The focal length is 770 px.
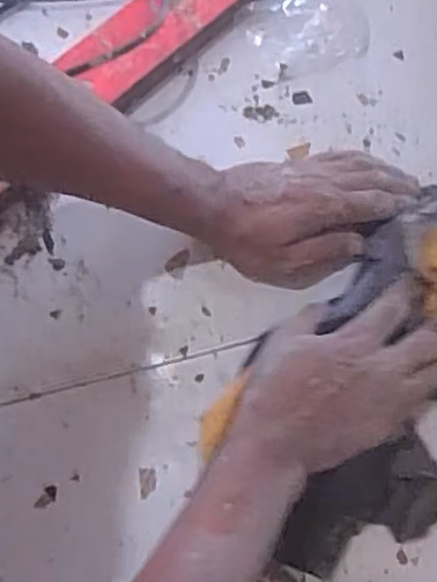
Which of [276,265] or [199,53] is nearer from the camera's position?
[276,265]

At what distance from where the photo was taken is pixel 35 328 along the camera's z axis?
1.909ft

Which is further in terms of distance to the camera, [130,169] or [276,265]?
[276,265]

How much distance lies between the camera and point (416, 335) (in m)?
0.494

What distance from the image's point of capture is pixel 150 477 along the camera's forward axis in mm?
549

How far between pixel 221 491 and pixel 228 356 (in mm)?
134

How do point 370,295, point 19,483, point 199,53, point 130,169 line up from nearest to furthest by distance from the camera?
point 130,169 → point 370,295 → point 19,483 → point 199,53

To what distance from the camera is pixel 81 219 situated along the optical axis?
59.5cm

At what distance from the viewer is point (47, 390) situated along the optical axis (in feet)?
1.870

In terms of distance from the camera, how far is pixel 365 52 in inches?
23.71

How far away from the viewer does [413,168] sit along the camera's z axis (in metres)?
0.586

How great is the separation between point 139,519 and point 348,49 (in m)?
0.386

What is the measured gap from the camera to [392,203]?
52.7 centimetres

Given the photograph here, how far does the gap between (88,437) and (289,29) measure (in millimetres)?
345

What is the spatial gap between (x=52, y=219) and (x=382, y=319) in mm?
262

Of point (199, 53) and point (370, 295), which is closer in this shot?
point (370, 295)

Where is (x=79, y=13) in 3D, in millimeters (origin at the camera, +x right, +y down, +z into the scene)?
(-113, -230, 640)

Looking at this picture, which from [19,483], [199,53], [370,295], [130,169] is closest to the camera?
[130,169]

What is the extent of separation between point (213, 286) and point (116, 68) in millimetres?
185

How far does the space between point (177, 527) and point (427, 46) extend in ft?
1.372

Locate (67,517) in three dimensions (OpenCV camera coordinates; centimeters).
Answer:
(-9.8, 15.1, 55.0)

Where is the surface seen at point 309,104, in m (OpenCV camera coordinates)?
(0.073, -0.150, 0.603)

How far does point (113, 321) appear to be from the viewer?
57.7cm
